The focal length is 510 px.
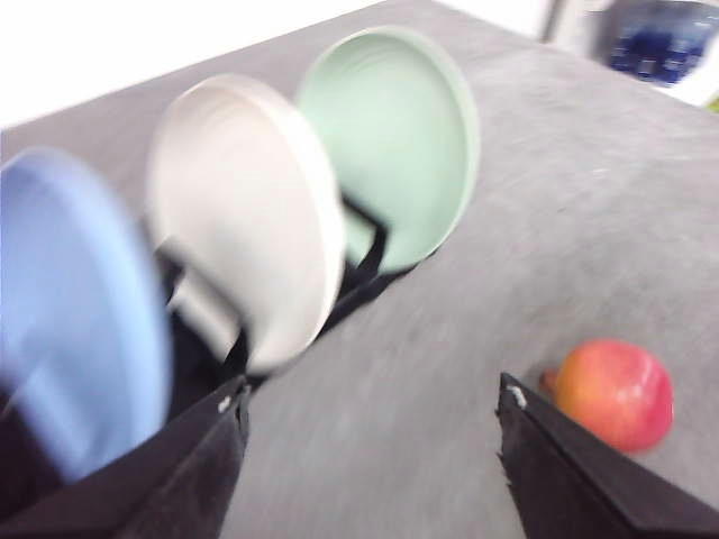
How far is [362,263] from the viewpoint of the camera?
18.45 inches

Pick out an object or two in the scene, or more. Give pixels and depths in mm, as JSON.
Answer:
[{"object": "pomegranate", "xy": [611, 393], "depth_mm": 354}]

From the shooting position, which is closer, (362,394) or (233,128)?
(233,128)

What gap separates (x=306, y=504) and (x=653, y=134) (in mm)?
678

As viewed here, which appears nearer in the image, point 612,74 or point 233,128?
point 233,128

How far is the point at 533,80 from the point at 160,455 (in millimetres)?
854

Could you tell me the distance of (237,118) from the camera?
35.2cm

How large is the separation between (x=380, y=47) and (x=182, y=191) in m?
0.202

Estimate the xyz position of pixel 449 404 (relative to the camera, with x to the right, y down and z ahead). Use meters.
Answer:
(0.060, 0.109, 0.407)

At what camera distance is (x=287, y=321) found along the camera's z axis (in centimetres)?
36.0

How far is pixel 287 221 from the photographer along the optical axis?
0.351 metres

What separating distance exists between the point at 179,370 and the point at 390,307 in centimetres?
19.0

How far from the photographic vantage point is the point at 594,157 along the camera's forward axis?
67.4 centimetres

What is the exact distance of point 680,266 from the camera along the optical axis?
1.775 ft

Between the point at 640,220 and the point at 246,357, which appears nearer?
the point at 246,357

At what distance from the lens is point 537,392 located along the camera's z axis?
42.2 cm

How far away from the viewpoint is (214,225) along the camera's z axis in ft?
1.299

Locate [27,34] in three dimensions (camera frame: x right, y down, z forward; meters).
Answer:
(-0.393, -0.266, 0.576)
